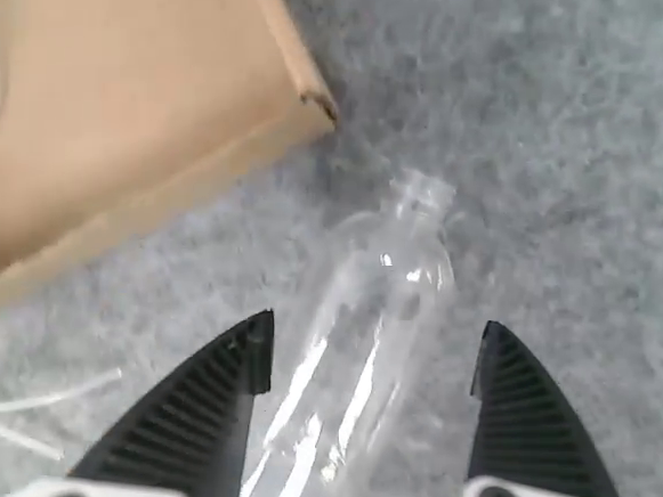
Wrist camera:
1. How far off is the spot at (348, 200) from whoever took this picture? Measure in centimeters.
Roughly 17.0 centimeters.
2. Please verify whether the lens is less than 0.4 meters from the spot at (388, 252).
Yes.
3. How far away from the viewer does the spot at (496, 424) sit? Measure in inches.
It's 3.8 inches away.
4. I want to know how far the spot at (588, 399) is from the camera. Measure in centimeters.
Maybe 16.9 centimeters.
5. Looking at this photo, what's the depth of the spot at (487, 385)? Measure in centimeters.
Looks like 10.7 centimeters.
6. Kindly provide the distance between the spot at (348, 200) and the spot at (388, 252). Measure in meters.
Roughly 0.022 meters in a straight line.
